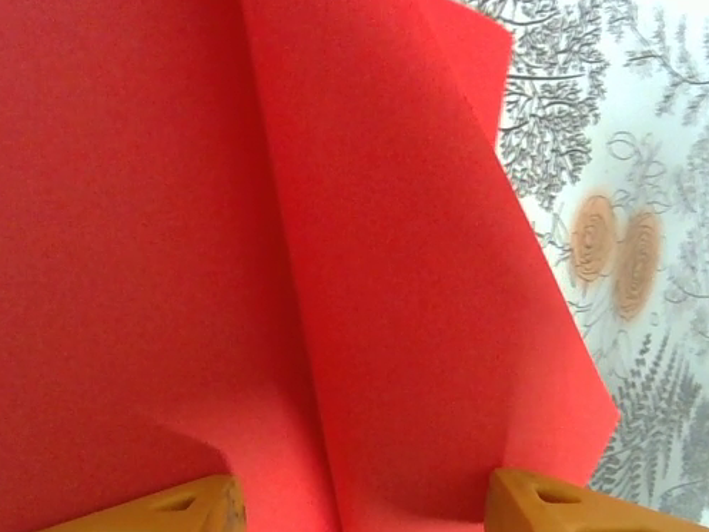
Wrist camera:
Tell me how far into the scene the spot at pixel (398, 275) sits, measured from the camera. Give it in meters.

0.083 m

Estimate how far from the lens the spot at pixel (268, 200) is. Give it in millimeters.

84 mm

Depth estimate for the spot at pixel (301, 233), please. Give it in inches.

3.3 in

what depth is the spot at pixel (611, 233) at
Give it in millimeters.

179 mm

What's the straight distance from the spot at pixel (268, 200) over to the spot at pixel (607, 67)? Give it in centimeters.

12.0 cm

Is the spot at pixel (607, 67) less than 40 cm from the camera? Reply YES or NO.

YES

